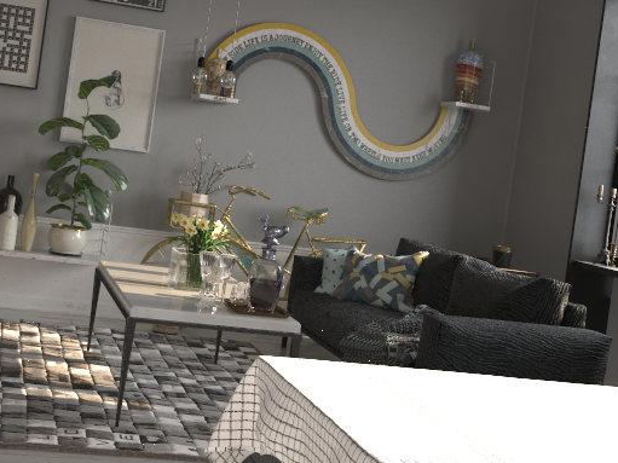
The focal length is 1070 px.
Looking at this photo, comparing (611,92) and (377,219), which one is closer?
(611,92)

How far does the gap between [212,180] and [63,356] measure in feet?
6.34

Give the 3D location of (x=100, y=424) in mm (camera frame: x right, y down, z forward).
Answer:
(-831, 769, 4291)

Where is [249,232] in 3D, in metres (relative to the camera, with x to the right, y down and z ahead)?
(-0.40, 0.01, 7.16)

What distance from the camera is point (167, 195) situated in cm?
698

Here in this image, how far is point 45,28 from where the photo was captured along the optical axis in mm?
6616

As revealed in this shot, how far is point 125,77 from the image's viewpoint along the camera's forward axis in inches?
268

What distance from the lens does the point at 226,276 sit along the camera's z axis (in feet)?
14.9

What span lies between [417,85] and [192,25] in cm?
162

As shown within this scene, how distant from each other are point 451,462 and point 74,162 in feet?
18.3

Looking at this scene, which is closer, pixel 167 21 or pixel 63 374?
pixel 63 374

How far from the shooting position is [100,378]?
5100 mm

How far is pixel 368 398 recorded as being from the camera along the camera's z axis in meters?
1.88

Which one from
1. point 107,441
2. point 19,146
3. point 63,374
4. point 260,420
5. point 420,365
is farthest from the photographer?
point 19,146

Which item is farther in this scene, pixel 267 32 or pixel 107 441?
pixel 267 32

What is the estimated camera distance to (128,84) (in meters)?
6.81

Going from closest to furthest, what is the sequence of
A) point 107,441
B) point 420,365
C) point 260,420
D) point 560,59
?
1. point 260,420
2. point 107,441
3. point 420,365
4. point 560,59

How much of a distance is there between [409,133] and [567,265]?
1.42 meters

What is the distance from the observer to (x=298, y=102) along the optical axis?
717 cm

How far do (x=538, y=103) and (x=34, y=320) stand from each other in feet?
12.0

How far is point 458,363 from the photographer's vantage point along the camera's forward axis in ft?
15.3

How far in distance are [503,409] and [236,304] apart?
9.21 feet

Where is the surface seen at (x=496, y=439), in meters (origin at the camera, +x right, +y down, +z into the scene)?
(0.29, 0.32, 1.72)
